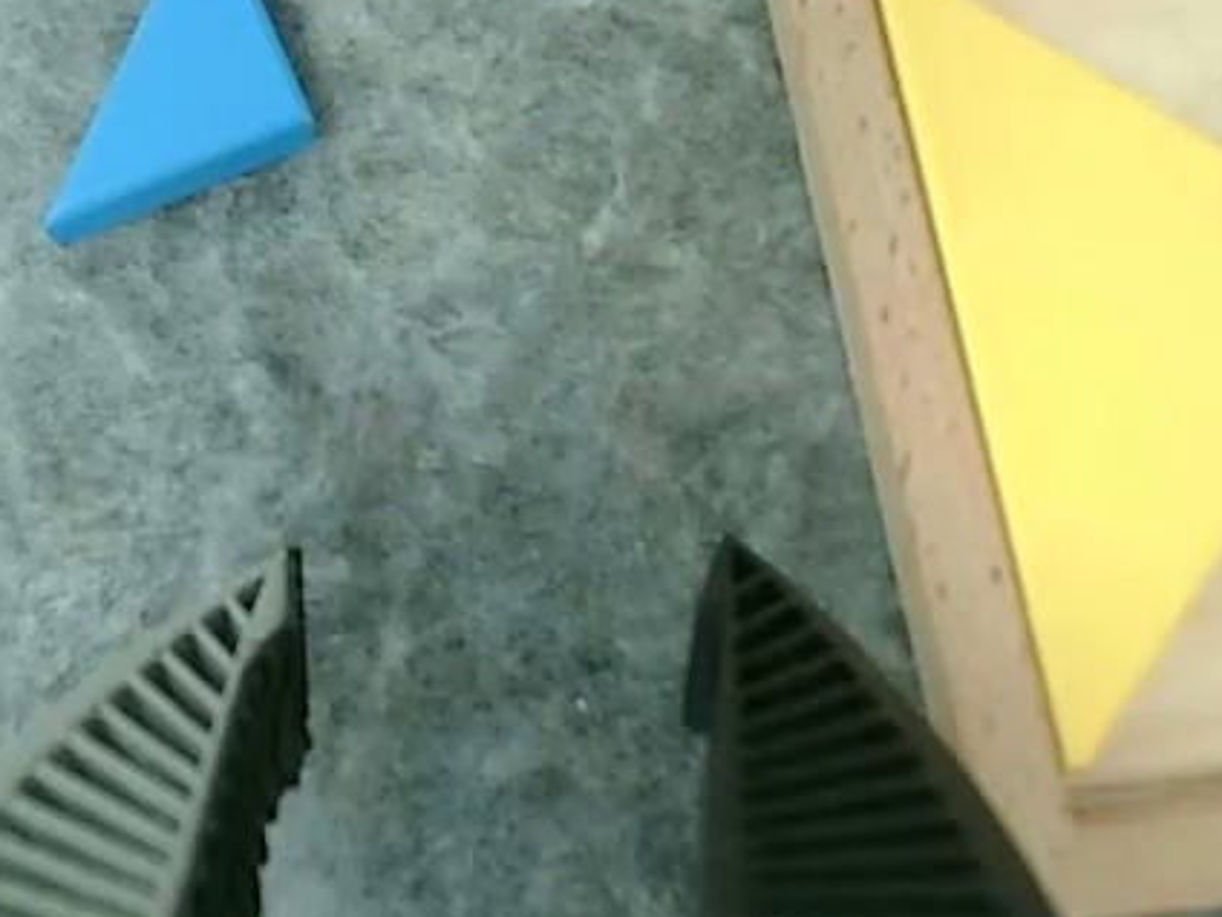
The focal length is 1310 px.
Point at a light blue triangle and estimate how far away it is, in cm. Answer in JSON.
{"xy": [183, 85], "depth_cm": 15.3}
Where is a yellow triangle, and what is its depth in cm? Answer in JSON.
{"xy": [1113, 309], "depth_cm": 13.9}
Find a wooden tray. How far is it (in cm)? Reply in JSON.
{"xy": [851, 197], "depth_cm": 14.4}
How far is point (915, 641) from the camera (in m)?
0.140
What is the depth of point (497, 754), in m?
0.142
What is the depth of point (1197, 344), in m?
0.137
